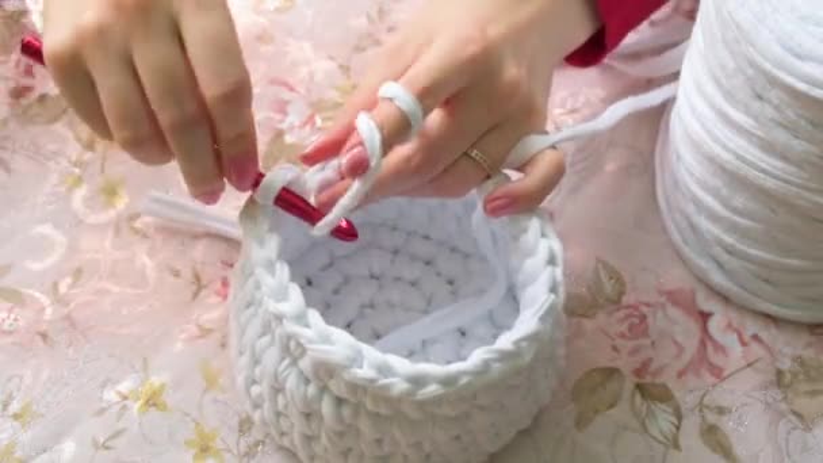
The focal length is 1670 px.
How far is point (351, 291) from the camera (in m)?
0.685
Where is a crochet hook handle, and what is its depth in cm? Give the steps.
Position in the image: (283, 195)
Endpoints: (20, 41), (356, 238)
Apparent size = √((356 − 20)² + (238 − 41)²) = 389 px
Actual size ≈ 14.8 cm
Distance from the camera = focal length × actual size / apparent size = 1670 × 14.8 / 389 = 63.5 cm
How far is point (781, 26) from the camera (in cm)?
61.7
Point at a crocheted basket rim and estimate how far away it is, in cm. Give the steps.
Position in the image: (389, 364)
Endpoints: (232, 302), (540, 345)
Apparent size = √((540 − 232)² + (345 − 302)²) = 311 px
Actual size ≈ 11.2 cm
Distance from the camera = focal length × actual size / apparent size = 1670 × 11.2 / 311 = 60.1 cm
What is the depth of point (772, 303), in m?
0.699
